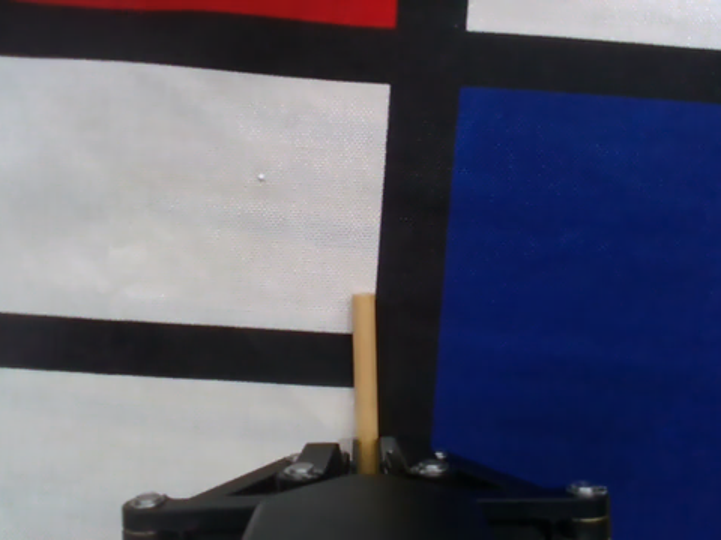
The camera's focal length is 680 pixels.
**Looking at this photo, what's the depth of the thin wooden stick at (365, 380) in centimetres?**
The depth is 26.1 cm.

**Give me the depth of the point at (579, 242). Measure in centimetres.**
About 26.3 cm from the camera.

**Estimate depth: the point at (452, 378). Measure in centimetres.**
Its depth is about 26.7 cm.

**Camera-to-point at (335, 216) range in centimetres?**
Its depth is about 26.3 cm.

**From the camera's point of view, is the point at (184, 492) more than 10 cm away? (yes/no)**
yes

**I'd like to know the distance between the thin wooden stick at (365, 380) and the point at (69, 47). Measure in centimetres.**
Roughly 16.8 cm.

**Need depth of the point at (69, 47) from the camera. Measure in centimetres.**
The camera is 25.7 cm from the point at (69, 47).

